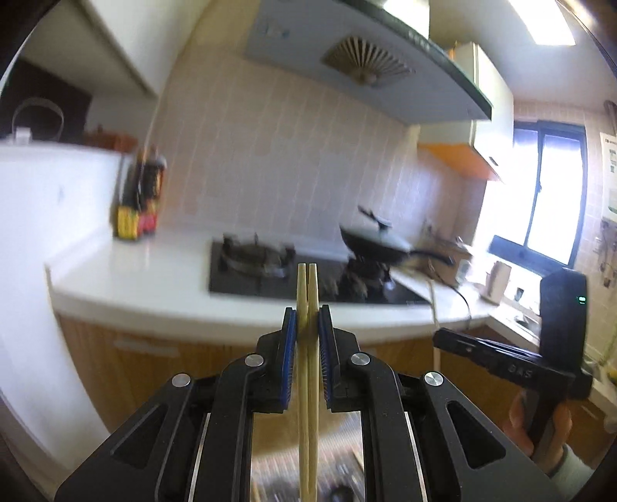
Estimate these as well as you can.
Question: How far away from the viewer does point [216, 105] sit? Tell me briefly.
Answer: Somewhere near 72.9 centimetres.

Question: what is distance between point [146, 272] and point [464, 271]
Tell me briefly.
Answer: Best guess: 138.0 centimetres.

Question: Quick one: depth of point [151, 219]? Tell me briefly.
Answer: I'd estimate 65.6 centimetres.

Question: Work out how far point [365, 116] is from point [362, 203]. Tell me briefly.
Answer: Around 42.3 centimetres.

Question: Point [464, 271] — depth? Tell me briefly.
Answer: About 109.7 centimetres.

